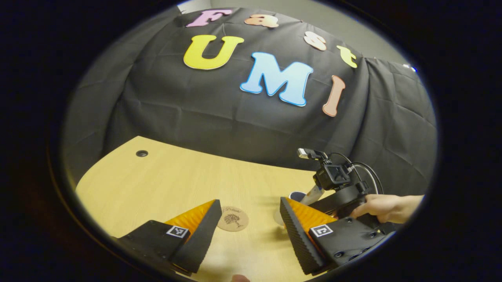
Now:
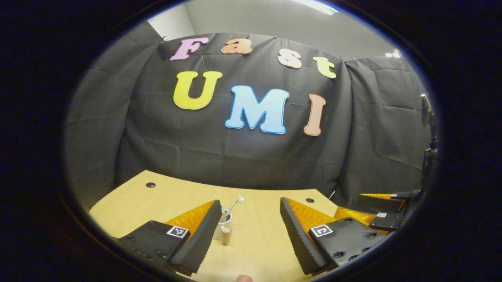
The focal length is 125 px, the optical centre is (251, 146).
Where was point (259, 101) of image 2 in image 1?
[281, 70]
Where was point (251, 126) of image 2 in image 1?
[270, 93]
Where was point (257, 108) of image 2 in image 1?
[278, 76]
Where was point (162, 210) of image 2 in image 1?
[156, 185]
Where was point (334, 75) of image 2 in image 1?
[355, 65]
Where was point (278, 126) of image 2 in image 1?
[298, 98]
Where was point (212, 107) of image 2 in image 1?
[228, 69]
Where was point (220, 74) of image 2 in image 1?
[242, 40]
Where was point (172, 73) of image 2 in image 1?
[187, 37]
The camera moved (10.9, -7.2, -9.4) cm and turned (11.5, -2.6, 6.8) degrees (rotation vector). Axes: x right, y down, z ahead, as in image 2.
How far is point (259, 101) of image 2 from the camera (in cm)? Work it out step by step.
Same point in image 1: (281, 70)
Lens distortion: too large to triangulate
Depth by eye ≈ 83.9 cm
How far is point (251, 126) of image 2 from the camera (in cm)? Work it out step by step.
Same point in image 1: (270, 93)
Lens distortion: too large to triangulate
Depth by eye ≈ 84.4 cm
